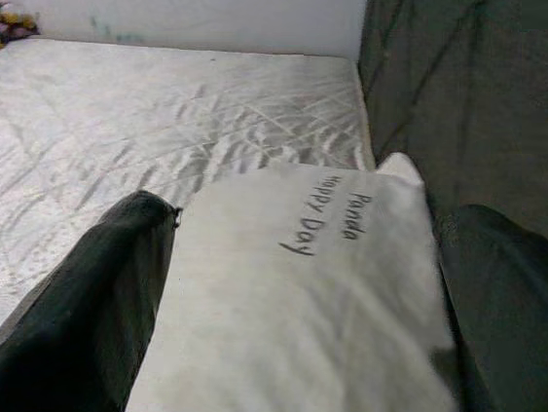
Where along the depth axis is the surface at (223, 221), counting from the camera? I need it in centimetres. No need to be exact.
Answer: 41 cm
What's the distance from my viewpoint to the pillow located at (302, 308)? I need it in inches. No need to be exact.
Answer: 13 in
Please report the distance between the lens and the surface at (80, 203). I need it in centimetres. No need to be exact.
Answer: 68 cm
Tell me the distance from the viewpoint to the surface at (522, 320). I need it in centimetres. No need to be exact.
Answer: 7 cm
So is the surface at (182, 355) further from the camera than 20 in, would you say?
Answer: no
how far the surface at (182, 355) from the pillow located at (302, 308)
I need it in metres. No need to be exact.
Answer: 0.10 m
